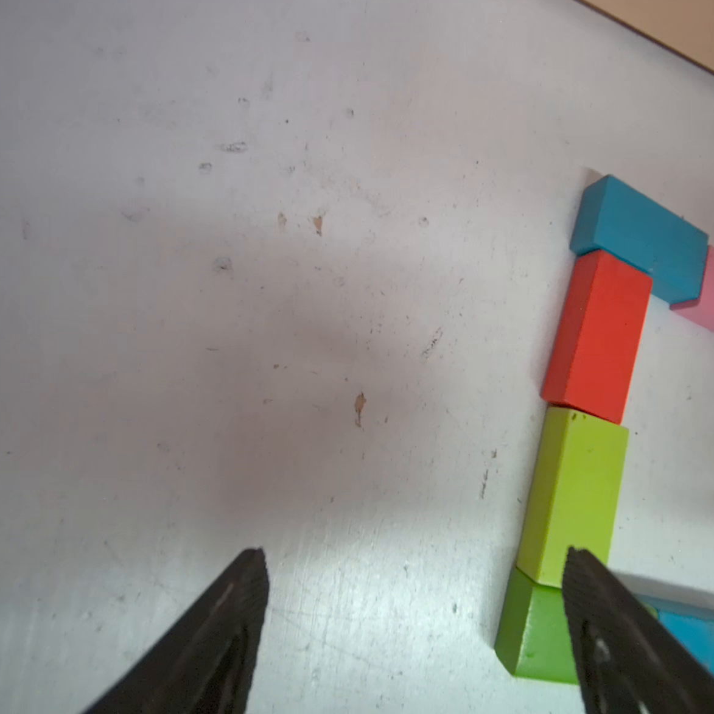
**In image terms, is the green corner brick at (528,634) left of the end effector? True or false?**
False.

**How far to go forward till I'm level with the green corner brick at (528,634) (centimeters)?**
2.1 cm.

